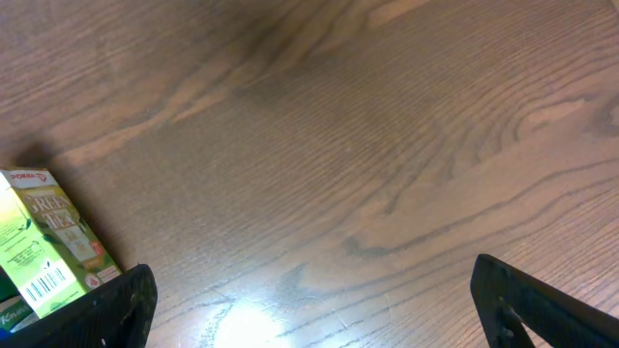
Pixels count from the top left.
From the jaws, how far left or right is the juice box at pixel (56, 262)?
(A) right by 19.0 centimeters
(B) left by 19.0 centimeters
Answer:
(B) left by 19.0 centimeters
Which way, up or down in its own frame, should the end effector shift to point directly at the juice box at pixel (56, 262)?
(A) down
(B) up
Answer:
(A) down
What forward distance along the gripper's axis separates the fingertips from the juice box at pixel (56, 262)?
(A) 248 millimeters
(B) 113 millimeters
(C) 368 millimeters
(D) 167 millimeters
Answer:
(B) 113 millimeters
